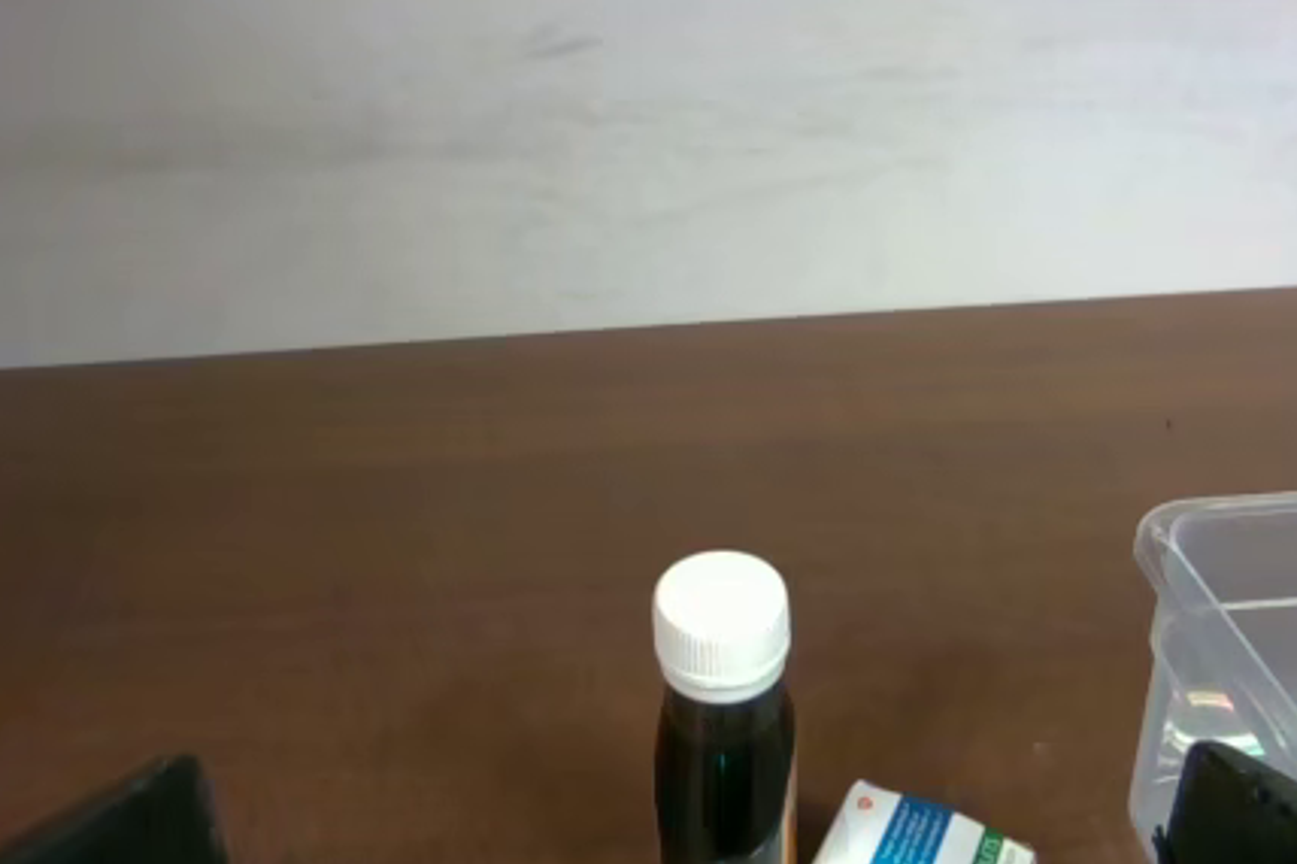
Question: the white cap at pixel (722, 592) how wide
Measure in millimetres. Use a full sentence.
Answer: A grasp on the white cap at pixel (722, 592) requires a jaw opening of about 28 millimetres.

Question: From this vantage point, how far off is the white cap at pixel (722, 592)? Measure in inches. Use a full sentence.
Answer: Measured from the camera, the white cap at pixel (722, 592) is 8.5 inches away.

